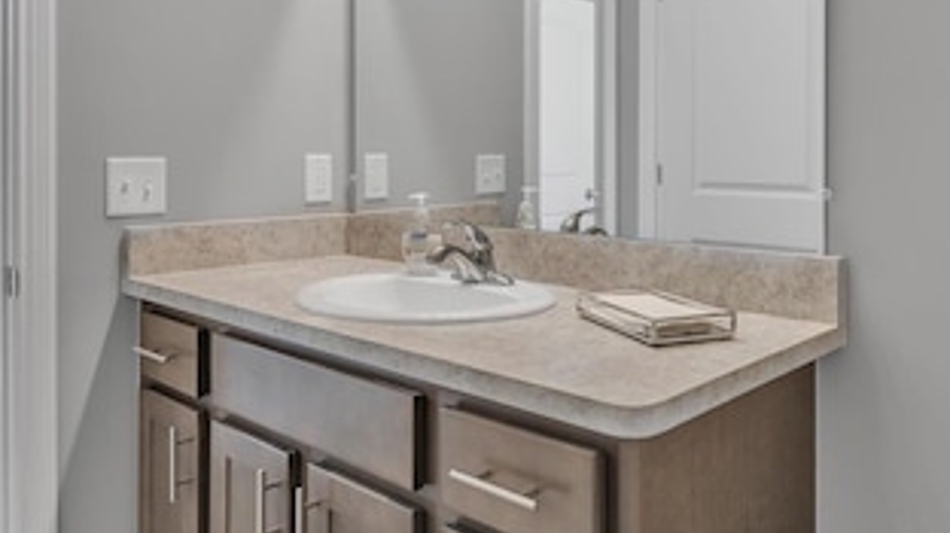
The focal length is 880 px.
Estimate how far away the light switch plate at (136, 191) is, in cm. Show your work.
Edges: (105, 187), (167, 187)
Physical size ≈ 12.4 cm
Size in the image = 167 - 105 = 62 px
Depth = focal length × physical size / size in the image = 880 × 12.4 / 62 = 176.0 cm
